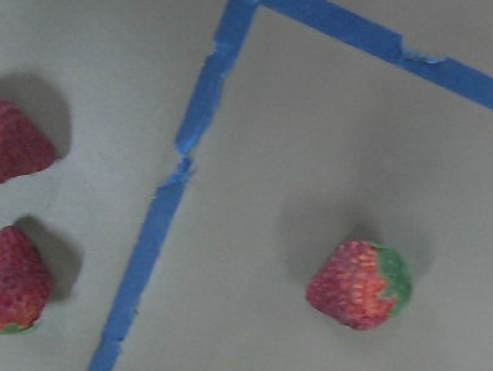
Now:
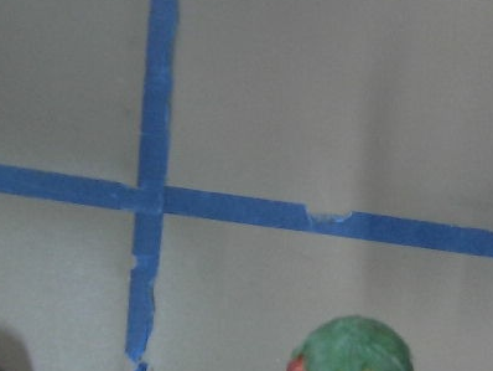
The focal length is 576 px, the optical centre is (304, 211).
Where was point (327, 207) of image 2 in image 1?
[423, 45]
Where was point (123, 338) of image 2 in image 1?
[176, 126]
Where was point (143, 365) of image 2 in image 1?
[188, 160]
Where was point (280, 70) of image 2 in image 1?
out of view
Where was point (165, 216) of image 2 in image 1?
[259, 7]
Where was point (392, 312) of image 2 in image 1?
[448, 170]
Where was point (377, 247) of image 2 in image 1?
[456, 101]
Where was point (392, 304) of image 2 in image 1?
[451, 163]
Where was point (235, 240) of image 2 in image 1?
[322, 53]
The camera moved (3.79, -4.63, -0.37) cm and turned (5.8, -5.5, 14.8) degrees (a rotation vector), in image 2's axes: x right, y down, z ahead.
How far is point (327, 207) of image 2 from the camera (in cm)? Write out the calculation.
Match in image 1: (423, 45)
Lens distortion: small
With the camera's turn undone = (423, 45) rotated by (-5.8, 5.5, -14.8) degrees = (438, 72)
Parallax in y = 72 - 207 = -135 px
Pixels from centre = 72 - 211 = -139 px
Depth = (focal length × move down - pixels from centre × move ahead) / parallax = (576 × (-4.63) - (-139) × (-0.37)) / (-135) = (-2666.88 - 51.43) / (-135) = -2718.31 / (-135) = 20.1 cm
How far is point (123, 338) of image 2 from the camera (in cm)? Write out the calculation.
Match in image 1: (176, 126)
Lens distortion: small
With the camera's turn undone = (176, 126) rotated by (-5.8, 5.5, -14.8) degrees = (224, 213)
Parallax in y = 213 - 338 = -125 px
Pixels from centre = 213 - 211 = 2 px
Depth = (focal length × move down - pixels from centre × move ahead) / parallax = (576 × (-4.63) - 2 × (-0.37)) / (-125) = (-2666.88 - (-0.74)) / (-125) = -2666.14 / (-125) = 21.3 cm
